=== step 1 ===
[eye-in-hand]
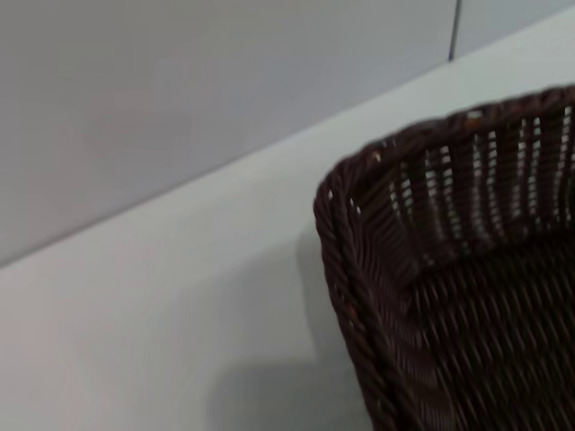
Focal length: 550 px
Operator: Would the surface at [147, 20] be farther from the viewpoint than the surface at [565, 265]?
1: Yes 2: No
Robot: 2: No
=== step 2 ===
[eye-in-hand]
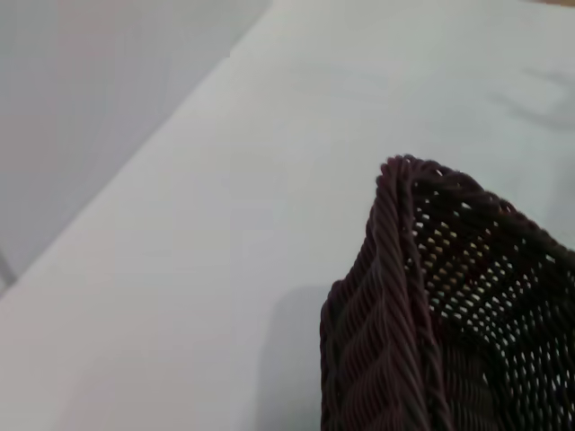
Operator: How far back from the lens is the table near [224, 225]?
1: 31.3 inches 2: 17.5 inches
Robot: 2: 17.5 inches
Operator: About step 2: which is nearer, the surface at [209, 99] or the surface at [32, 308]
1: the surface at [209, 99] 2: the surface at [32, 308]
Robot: 2: the surface at [32, 308]
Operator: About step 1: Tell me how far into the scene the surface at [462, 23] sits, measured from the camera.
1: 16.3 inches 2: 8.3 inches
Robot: 1: 16.3 inches
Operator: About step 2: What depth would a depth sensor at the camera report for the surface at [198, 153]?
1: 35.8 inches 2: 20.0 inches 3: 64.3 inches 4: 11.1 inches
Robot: 2: 20.0 inches
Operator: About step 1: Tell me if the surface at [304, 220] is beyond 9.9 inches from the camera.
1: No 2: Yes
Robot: 2: Yes
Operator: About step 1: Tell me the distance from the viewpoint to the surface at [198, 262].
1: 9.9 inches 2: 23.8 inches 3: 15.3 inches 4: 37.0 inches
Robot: 3: 15.3 inches
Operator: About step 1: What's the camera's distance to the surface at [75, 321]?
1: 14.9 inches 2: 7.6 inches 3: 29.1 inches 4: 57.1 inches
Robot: 1: 14.9 inches
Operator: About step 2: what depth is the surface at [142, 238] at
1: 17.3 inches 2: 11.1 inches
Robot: 1: 17.3 inches
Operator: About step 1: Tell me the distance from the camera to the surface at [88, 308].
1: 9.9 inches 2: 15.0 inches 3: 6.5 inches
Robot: 2: 15.0 inches
